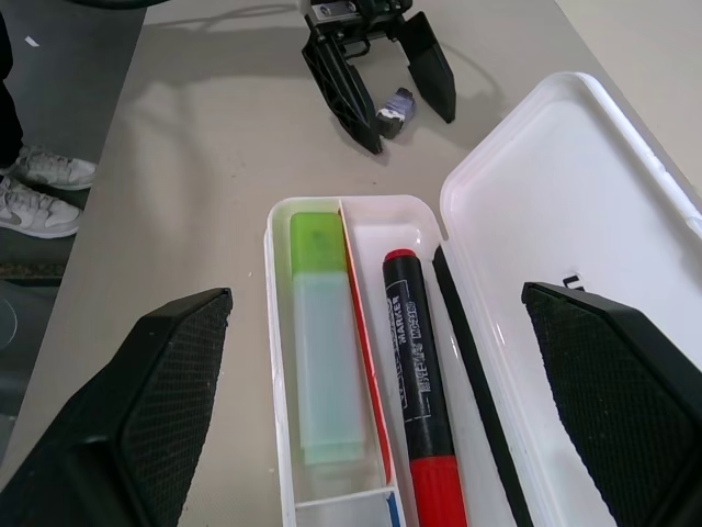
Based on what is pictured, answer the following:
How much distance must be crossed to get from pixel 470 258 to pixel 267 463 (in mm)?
135

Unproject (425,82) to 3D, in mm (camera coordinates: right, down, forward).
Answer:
(57, -132, 318)

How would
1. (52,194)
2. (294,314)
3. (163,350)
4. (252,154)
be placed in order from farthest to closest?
(52,194) → (252,154) → (294,314) → (163,350)

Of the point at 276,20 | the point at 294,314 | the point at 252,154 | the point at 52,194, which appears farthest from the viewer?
the point at 52,194

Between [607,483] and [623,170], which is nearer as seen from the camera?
[607,483]

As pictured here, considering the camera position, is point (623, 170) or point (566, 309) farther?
point (623, 170)

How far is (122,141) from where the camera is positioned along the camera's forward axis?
26.3 cm

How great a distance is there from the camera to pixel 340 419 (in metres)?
0.18

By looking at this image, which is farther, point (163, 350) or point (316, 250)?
point (316, 250)

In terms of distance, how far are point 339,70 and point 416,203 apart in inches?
4.01

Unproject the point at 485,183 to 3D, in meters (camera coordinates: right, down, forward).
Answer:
(0.069, -0.040, 0.218)

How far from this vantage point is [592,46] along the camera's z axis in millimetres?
417

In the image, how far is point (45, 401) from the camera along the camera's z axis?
175 millimetres

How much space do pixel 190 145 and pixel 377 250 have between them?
0.14 meters

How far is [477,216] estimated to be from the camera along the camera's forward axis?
0.22m

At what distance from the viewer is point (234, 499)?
16.6cm

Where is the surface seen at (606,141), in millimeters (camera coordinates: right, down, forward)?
(98, -46, 164)

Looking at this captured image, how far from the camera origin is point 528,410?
0.18 meters

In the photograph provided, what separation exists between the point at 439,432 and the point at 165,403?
132 millimetres

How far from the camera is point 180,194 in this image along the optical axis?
0.807 feet

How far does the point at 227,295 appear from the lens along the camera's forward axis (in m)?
0.10

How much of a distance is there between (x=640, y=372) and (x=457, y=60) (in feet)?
1.18

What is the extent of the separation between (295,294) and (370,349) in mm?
45
